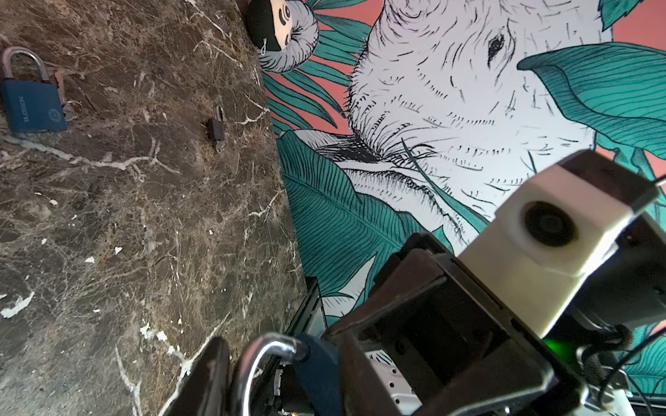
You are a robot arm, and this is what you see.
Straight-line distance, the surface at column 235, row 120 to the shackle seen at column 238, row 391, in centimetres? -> My estimate is 50.0 centimetres.
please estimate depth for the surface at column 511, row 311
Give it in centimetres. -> 19.1 centimetres.
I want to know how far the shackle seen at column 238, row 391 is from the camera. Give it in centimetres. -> That's 8.6 centimetres.
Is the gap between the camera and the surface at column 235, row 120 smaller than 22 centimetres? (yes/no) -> no
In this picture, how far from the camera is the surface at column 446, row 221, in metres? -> Approximately 0.746 metres.
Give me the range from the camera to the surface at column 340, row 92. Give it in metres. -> The surface at column 340, row 92 sits about 0.730 metres away.
